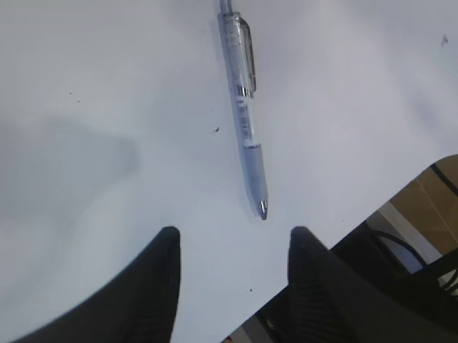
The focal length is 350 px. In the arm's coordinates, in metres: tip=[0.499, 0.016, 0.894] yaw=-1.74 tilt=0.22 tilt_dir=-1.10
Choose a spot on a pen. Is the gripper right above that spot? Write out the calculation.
Pen: pixel (243, 115)
Going straight down, the gripper lands at: (202, 165)
Offset right in the picture ≈ 0.026 m
Offset up in the picture ≈ 0.034 m
Picture right, in the arm's axes = (cos(yaw), sin(yaw)) = (cos(-1.74), sin(-1.74)) = (-0.168, -0.986)
Picture up, in the arm's axes = (-sin(yaw), cos(yaw)) = (0.986, -0.168)
Move = offset right × picture right + offset up × picture up = 0.026 × (-0.168, -0.986) + 0.034 × (0.986, -0.168) = (0.029, -0.031) m
Target = tip + move = (0.499, 0.016) + (0.029, -0.031) = (0.528, -0.015) m
Distance to move = √(0.029² + (-0.031)²) = 0.042 m
Lined up (within 0.02 m)? 0.042 ≥ 0.02, so no
